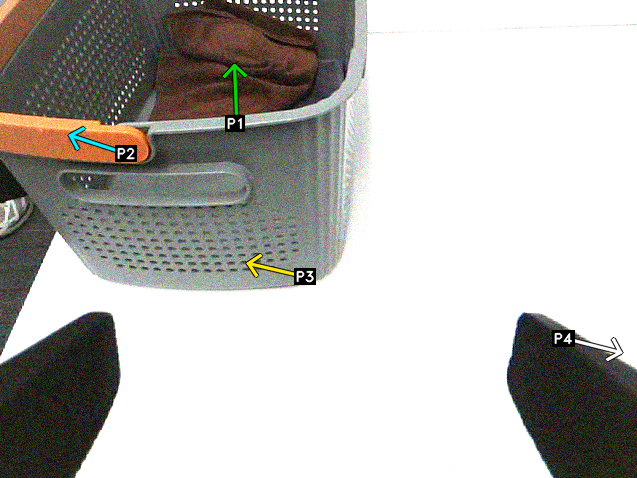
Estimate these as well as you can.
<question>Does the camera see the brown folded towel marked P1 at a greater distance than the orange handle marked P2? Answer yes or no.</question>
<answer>Yes.</answer>
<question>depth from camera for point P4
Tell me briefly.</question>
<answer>Approximately 36.4 cm.</answer>
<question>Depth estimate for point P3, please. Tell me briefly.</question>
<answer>Estimated at 38.4 cm.</answer>
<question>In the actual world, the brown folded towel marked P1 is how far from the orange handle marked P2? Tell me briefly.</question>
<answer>Around 32.6 cm.</answer>
